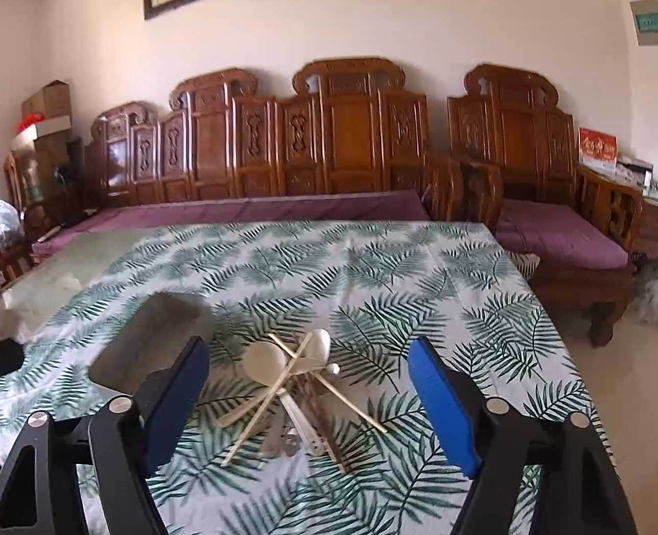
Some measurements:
- the spot at (101,319) vs the spot at (231,24) farther: the spot at (231,24)
- real distance the spot at (536,329) to the spot at (101,319): 0.75m
- viewer distance to the spot at (294,353): 0.37m
- camera-to-spot at (536,329) distance: 0.40m
- distant one of the spot at (193,332), the spot at (438,43): the spot at (438,43)
- the spot at (438,43) to the spot at (231,24) straight line: 1.01m
- direct distance the spot at (294,353)–the spot at (193,332): 0.14m
